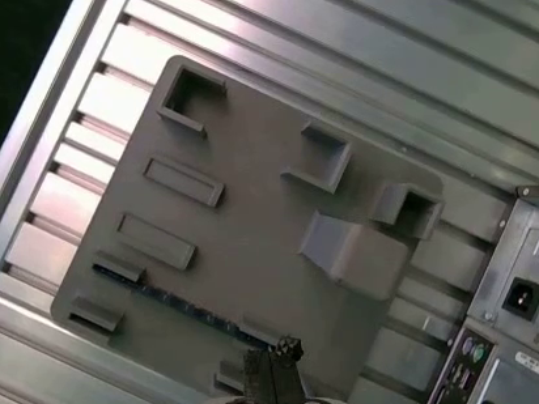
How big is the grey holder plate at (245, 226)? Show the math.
Physical span ≈ 21.4 cm
Edges: (109, 184), (382, 312)
Apparent span = √((382 − 109)² + (312 − 184)²) = 302 px
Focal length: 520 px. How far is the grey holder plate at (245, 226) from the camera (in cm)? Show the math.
Depth = focal length × physical span / apparent span = 520 × 21.4 / 302 = 36.8 cm
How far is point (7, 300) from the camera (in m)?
0.37
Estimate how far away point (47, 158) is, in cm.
37.3
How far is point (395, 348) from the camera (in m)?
0.37
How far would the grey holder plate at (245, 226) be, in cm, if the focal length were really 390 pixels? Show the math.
Depth = focal length × physical span / apparent span = 390 × 21.4 / 302 = 27.6 cm
